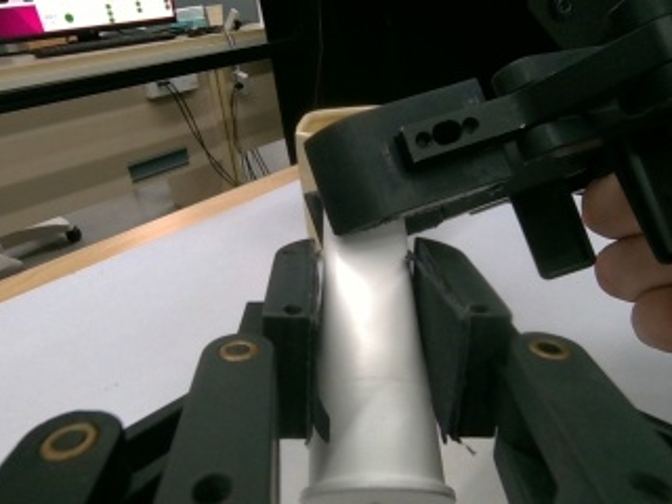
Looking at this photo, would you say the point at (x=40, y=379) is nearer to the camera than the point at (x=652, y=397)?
No.
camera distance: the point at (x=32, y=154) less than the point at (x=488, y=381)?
No.
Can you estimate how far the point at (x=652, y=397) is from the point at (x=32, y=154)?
roughly 146.3 cm
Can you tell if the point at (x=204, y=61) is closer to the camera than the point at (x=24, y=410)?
No.
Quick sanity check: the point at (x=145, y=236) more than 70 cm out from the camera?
No.
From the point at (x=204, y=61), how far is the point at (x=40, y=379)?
Somewhere around 108.2 cm.
